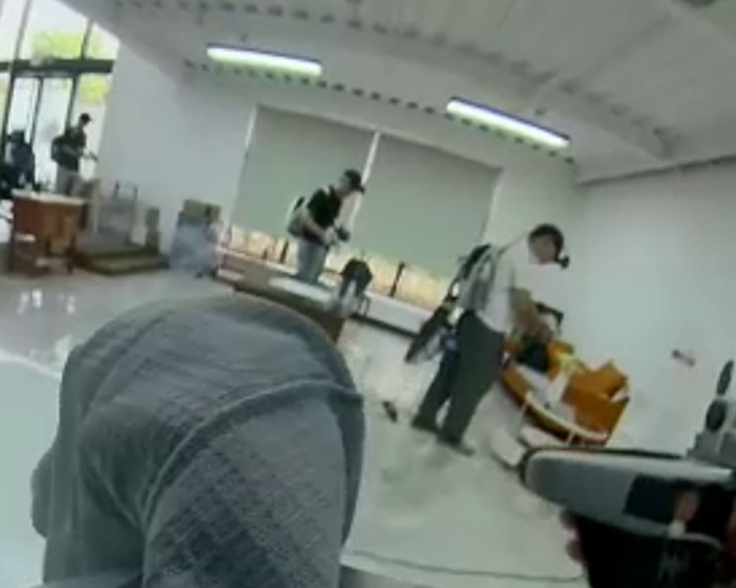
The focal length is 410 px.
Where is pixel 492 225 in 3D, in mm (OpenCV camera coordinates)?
(1624, -897, 5615)

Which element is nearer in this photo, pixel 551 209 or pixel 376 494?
pixel 376 494

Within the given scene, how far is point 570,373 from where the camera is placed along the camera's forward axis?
118.13 inches

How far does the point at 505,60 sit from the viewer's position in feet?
11.569

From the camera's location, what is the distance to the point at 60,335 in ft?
6.836

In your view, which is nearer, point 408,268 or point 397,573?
point 397,573

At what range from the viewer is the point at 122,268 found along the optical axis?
391.2cm

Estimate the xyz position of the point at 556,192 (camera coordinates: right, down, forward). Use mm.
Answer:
(2489, -1324, 5535)

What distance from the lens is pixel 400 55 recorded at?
3578 mm

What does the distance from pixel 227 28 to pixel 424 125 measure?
274.3cm

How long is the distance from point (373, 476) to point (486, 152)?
15.308 feet

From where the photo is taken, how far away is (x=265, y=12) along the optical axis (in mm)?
3465

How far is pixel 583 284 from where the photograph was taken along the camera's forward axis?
16.490ft

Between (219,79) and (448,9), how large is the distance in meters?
3.309

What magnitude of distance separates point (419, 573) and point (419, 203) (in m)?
4.808

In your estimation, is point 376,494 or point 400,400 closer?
point 376,494

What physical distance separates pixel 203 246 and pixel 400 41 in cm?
335.5

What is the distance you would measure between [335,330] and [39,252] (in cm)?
323.8

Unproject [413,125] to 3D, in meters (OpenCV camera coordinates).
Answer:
(0.651, -2.149, 5.380)

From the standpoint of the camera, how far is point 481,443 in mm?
2954

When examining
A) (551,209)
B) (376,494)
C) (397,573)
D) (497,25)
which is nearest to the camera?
(397,573)

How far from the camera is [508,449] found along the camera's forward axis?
272.6 cm

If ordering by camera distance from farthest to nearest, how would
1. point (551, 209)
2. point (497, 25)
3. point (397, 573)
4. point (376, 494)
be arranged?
point (551, 209) > point (497, 25) > point (376, 494) > point (397, 573)
